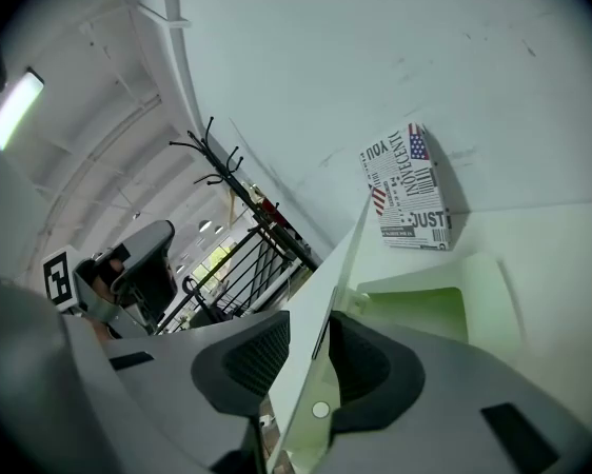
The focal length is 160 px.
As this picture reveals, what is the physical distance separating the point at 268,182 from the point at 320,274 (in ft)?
2.669

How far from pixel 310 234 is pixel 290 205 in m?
0.305

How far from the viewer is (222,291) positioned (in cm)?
197.2

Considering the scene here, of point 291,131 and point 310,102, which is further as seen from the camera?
point 291,131

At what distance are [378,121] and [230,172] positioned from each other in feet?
2.583

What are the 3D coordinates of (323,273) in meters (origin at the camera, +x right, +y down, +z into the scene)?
(0.109, 0.143, 0.614)

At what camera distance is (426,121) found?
212mm

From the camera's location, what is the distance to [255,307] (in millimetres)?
2516

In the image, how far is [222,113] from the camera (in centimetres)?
80.7

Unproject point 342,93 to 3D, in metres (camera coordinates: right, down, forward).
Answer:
(0.109, -0.345, 0.294)

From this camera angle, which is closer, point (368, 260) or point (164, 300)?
point (164, 300)

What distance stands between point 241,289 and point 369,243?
261.8cm

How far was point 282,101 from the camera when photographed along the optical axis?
0.443 metres

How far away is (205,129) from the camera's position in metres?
1.307

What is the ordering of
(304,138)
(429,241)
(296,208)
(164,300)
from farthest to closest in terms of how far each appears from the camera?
(296,208)
(304,138)
(429,241)
(164,300)

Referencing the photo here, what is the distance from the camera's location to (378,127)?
303mm

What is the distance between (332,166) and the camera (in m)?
0.528

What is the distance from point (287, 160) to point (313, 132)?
0.904 ft

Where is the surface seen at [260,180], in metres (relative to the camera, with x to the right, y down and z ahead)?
(-0.282, -0.446, 1.215)

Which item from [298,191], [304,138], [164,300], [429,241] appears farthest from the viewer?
[298,191]

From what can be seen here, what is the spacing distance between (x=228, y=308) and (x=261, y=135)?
2646 mm

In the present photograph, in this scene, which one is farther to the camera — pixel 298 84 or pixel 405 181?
pixel 298 84

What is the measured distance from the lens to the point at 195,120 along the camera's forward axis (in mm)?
1151
